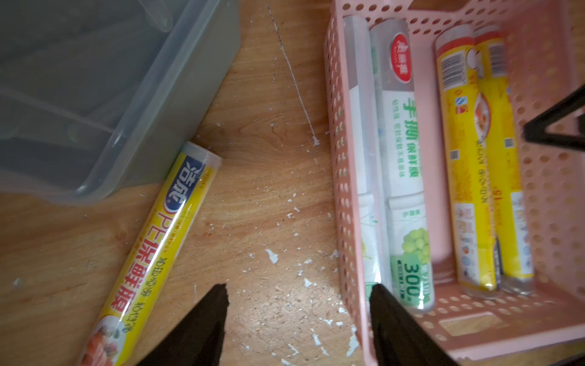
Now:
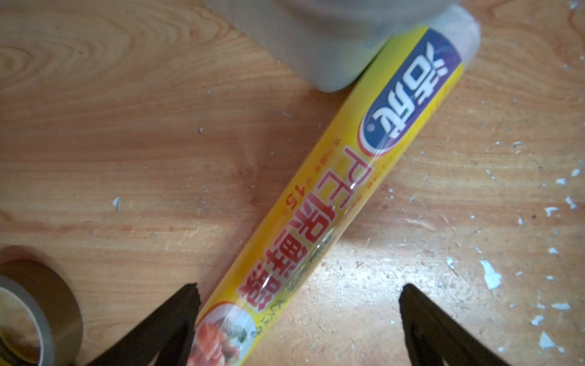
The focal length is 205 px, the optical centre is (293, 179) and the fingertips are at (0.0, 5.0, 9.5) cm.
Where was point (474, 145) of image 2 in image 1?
[247, 192]
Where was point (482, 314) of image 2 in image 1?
[274, 279]
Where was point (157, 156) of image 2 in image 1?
[51, 240]
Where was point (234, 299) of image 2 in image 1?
[108, 311]
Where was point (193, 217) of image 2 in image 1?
[84, 275]
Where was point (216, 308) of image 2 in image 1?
[97, 324]
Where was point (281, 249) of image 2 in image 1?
[132, 273]
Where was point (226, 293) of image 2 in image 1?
[104, 311]
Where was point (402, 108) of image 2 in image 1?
[181, 189]
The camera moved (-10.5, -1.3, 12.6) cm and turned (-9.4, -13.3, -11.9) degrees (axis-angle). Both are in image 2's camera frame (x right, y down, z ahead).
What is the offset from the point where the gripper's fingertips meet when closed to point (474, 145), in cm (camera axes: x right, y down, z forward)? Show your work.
Match in image 1: (247, 192)
Lens distortion: small
With the camera's turn undone = (247, 192) rotated by (9.4, 13.3, 11.9) degrees = (297, 154)
Parallax in x = 297 - 474 = -177 px
Pixels from centre = 297 - 293 = 4 px
Depth = (focal length · move right - pixels from centre · move ahead) / parallax = (205 · (-10.5) - 4 · 12.6) / (-177) = (-2152.5 - 50.4) / (-177) = -2202.9 / (-177) = 12.4 cm
Right of the camera ≈ 11.0 cm
Down from the camera ≈ -1.9 cm
Offset = (right, down, depth) - fingertips = (11.0, -1.9, 12.4) - (0.0, 5.0, 9.5) = (11.0, -6.9, 2.9) cm
Would closing now pinch that exact spot? no
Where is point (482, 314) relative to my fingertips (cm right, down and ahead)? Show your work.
Match in image 1: (274, 279)
Lens distortion: small
With the camera's turn undone = (274, 279) rotated by (9.4, 13.3, 11.9) degrees = (306, 239)
Parallax in x = 306 - 482 = -176 px
Pixels from centre = 306 - 293 = 13 px
Depth = (focal length · move right - pixels from centre · move ahead) / parallax = (205 · (-10.5) - 13 · 12.6) / (-176) = (-2152.5 - 163.8) / (-176) = -2316.3 / (-176) = 13.2 cm
Right of the camera ≈ 12.2 cm
Down from the camera ≈ 8.2 cm
Offset = (right, down, depth) - fingertips = (12.2, 8.2, 13.2) - (0.0, 5.0, 9.5) = (12.2, 3.2, 3.7) cm
Would closing now pinch that exact spot? no
